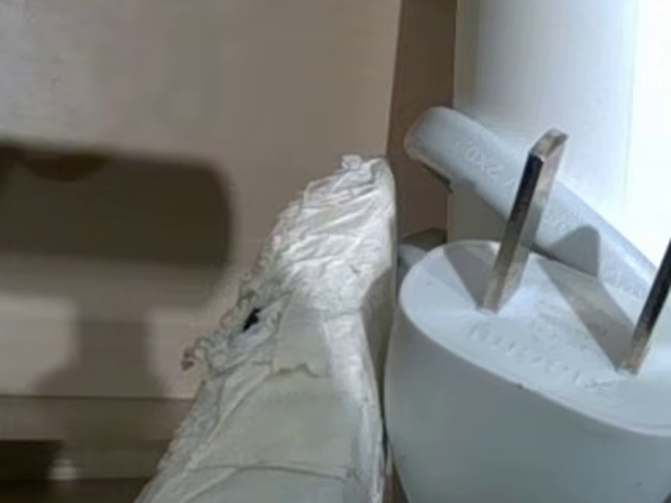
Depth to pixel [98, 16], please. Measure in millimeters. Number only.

612

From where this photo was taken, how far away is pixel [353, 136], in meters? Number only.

0.67

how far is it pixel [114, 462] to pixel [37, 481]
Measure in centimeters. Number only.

3

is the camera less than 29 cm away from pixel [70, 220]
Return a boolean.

False

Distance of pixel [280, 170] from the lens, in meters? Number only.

0.65

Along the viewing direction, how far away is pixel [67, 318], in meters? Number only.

0.61

